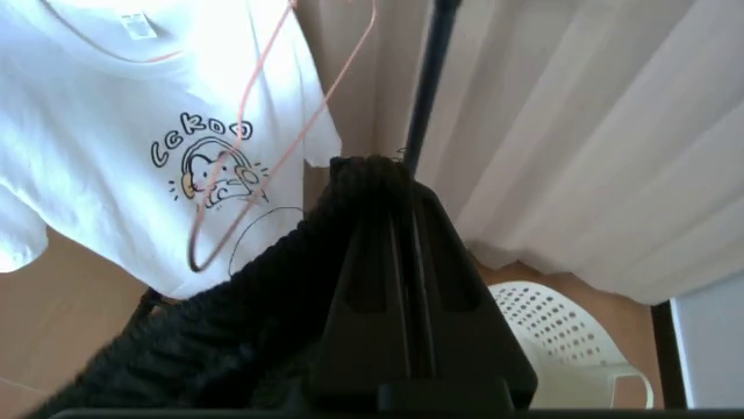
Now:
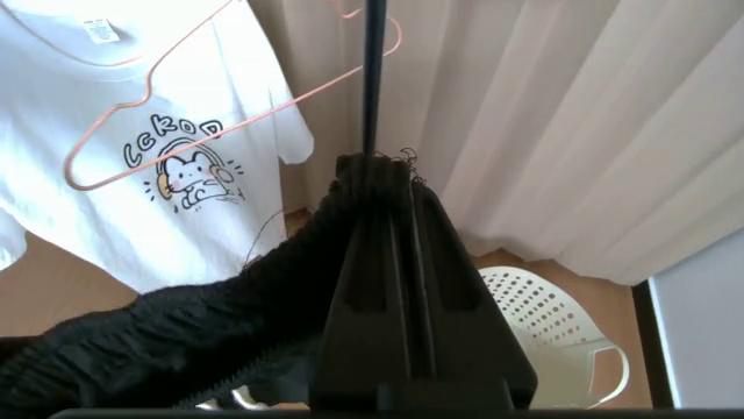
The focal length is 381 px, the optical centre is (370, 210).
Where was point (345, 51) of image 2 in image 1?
[378, 53]
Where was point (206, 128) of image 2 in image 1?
[236, 129]
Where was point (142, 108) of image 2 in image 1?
[172, 106]
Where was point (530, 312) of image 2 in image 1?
[547, 328]
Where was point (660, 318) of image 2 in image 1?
[681, 342]
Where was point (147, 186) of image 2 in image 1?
[171, 185]
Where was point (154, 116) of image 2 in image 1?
[183, 115]
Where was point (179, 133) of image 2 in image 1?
[207, 132]
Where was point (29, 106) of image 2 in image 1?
[60, 101]
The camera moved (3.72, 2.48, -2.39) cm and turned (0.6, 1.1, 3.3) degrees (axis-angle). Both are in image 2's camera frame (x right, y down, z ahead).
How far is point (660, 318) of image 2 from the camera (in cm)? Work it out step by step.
Same point in image 1: (681, 342)
Lens distortion: small
Without the rotation = (681, 342) rotated by (-0.6, -1.1, -3.3) degrees = (677, 327)
Shift in x = 677 - 660 = 17 px
Pixels from centre = 677 - 370 = 307 px
Depth = (focal length × move right - pixels from centre × move ahead) / shift = (381 × 3.72 - 307 × (-2.39)) / 17 = (1417.32 - (-733.73)) / 17 = 2151.05 / 17 = 126.5 cm
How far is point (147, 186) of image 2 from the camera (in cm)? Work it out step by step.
Same point in image 1: (171, 185)
Lens distortion: small
Without the rotation = (171, 185) rotated by (-0.6, -1.1, -3.3) degrees = (161, 201)
Shift in y = 201 - 186 = 15 px
Pixels from centre = 201 - 210 = -9 px
Depth = (focal length × move down - pixels from centre × move ahead) / shift = (381 × 2.48 - (-9) × (-2.39)) / 15 = (944.88 - 21.51) / 15 = 923.37 / 15 = 61.6 cm
